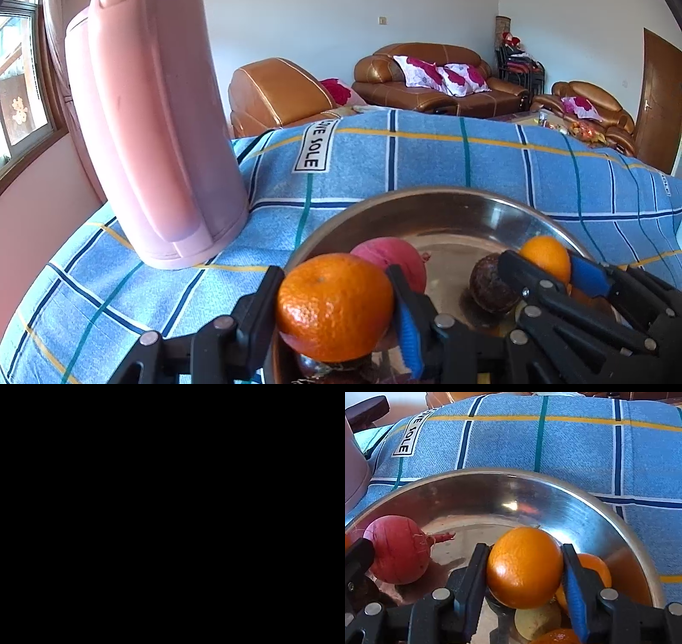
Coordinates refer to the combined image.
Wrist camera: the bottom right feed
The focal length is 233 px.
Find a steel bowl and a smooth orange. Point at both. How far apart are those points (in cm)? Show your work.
Steel bowl: pixel (611, 517), depth ≈ 14.4 cm
Smooth orange: pixel (524, 567), depth ≈ 9.2 cm
Offset in the image plane ≈ 5.9 cm
Depth offset = 14.4 - 9.2 = 5.2 cm
Distance = √(offset in the image plane² + depth offset²) = √(5.9² + 5.2²) = 7.9 cm
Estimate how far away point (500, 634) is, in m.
0.126
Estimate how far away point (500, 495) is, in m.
0.193
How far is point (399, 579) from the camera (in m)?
0.131
